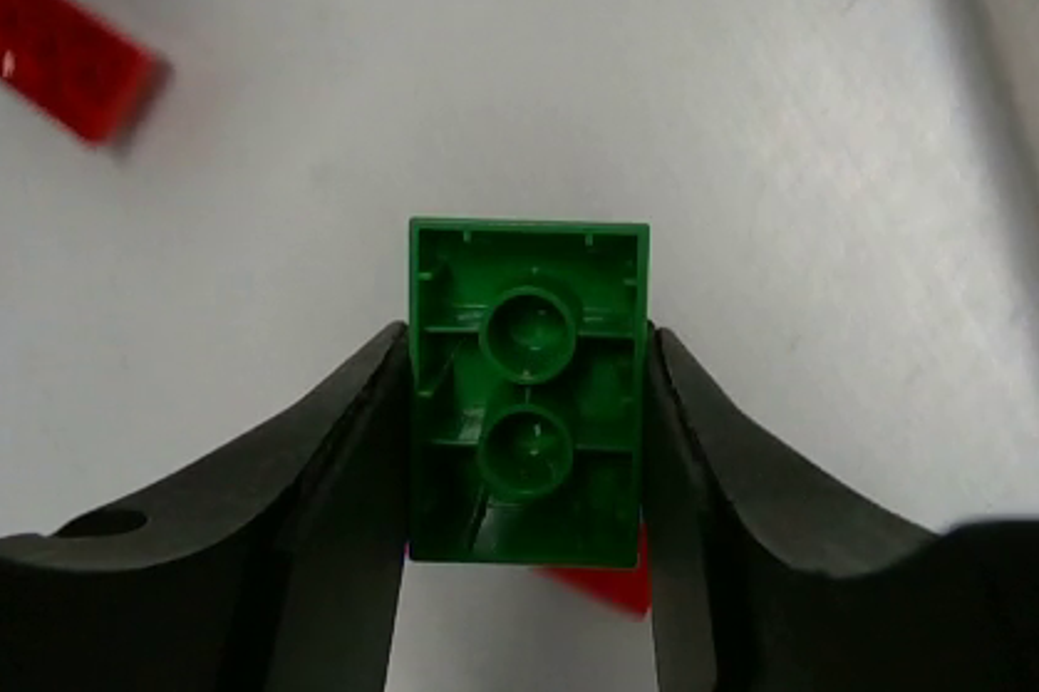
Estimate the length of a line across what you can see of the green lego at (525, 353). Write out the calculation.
True span ~ 4.6 cm
Opposite edges: (519, 562), (530, 225)
Span in pixels = sqrt((530 - 519)**2 + (562 - 225)**2) = 337 px
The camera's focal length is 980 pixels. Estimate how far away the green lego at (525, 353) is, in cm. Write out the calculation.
Distance = focal length * true span / span in pixels = 980 * 4.6 / 337 = 13.4 cm
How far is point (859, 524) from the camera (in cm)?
7.6
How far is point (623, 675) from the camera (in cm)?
25.2
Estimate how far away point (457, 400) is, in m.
0.13
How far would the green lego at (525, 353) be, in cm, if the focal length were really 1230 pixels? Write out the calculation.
Distance = focal length * true span / span in pixels = 1230 * 4.6 / 337 = 16.8 cm
